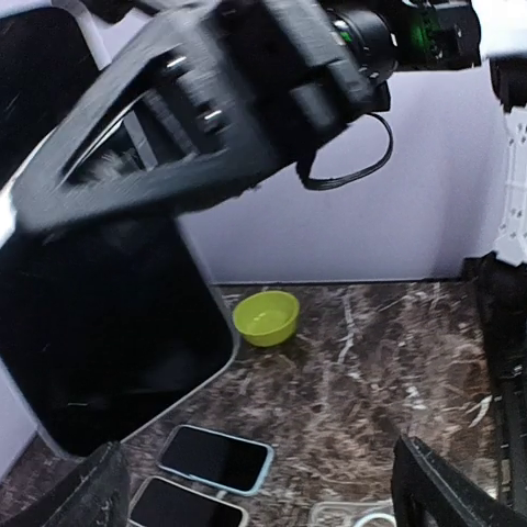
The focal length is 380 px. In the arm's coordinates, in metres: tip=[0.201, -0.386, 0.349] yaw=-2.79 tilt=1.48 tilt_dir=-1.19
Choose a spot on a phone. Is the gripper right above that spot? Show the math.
Phone: at (231, 463)
Going straight down, the gripper lands: below the picture
Gap right in the picture ~ -0.126 m
Gap up in the picture ~ 0.202 m
Picture right, in the arm's axes = (cos(yaw), sin(yaw)) = (cos(-2.79), sin(-2.79)) = (-0.939, -0.344)
Picture up, in the arm's axes = (-sin(yaw), cos(yaw)) = (0.344, -0.939)
Move = gap right * picture right + gap up * picture up = -0.126 * (-0.939, -0.344) + 0.202 * (0.344, -0.939) = (0.188, -0.146) m
Goal = tip + move = (0.201, -0.386) + (0.188, -0.146) = (0.389, -0.532) m
Length of the move = sqrt(0.188**2 + (-0.146)**2) = 0.238 m
Lined up (within 0.02 m)? 0.238 >= 0.02, so no
